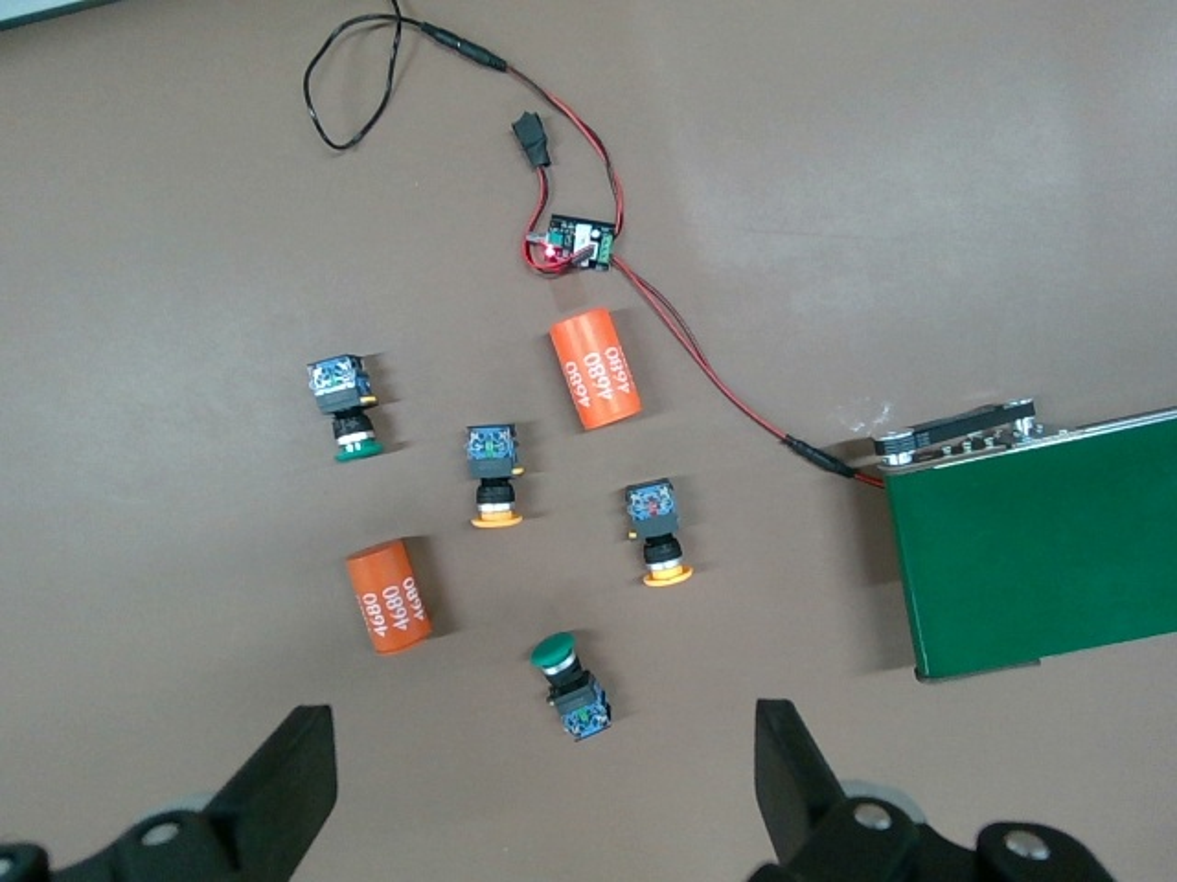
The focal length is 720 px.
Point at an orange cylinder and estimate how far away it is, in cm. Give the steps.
Position in the image: (585, 340)
Opposite edges: (577, 317), (614, 421)
Apparent size = √((614 - 577)² + (421 - 317)²) = 110 px
Actual size ≈ 7.9 cm
Depth = focal length · actual size / apparent size = 720 · 7.9 / 110 = 51.7 cm
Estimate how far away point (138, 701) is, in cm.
60.3
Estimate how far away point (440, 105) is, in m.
0.536
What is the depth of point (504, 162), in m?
0.539
